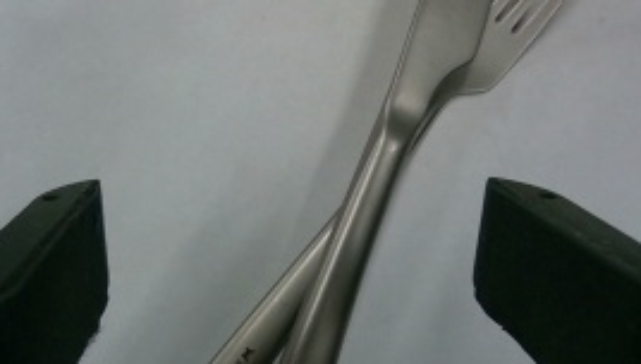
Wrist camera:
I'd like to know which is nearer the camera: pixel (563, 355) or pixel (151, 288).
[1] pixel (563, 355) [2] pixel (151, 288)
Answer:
[1]
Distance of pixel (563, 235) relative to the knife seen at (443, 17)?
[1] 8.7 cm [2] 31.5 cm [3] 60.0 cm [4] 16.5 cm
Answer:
[1]
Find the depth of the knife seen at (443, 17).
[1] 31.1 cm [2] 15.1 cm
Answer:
[2]
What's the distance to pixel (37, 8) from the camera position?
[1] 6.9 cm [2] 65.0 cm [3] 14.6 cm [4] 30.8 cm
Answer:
[3]
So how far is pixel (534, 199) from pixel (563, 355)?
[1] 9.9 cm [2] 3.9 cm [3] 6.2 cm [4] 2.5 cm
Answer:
[4]
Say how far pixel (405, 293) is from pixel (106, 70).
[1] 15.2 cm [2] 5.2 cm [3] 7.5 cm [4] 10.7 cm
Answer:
[4]
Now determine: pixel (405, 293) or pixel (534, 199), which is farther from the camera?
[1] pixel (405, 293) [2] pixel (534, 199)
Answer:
[1]
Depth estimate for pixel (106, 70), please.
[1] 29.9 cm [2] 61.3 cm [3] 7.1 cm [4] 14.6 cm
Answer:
[4]
